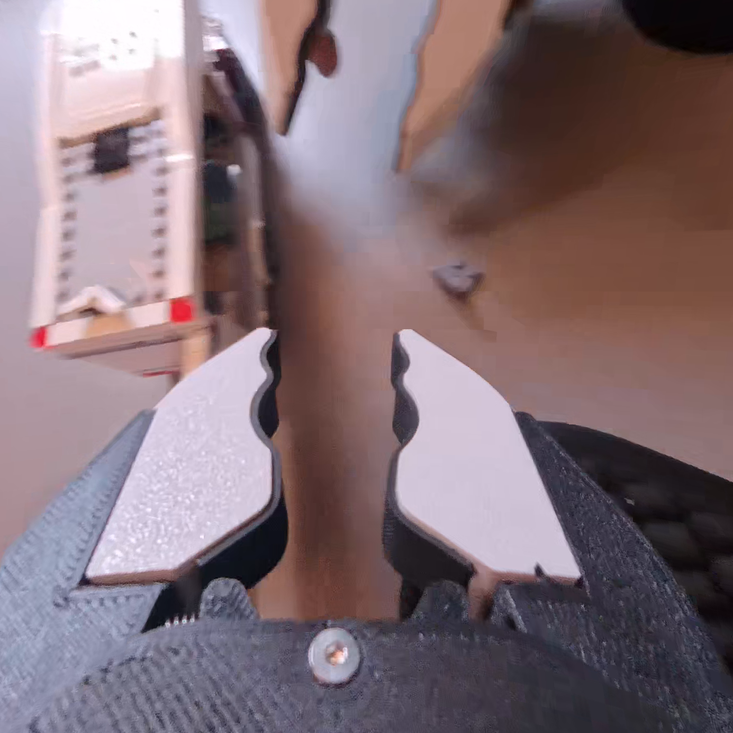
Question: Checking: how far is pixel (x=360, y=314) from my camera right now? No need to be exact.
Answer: 21 cm.

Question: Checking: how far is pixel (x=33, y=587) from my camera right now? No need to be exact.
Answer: 6 cm.

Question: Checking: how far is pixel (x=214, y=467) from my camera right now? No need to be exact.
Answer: 8 cm.

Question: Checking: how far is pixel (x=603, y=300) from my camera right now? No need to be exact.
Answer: 19 cm.

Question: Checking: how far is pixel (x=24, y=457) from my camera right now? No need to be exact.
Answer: 22 cm.

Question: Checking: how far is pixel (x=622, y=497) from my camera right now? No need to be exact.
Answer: 16 cm.

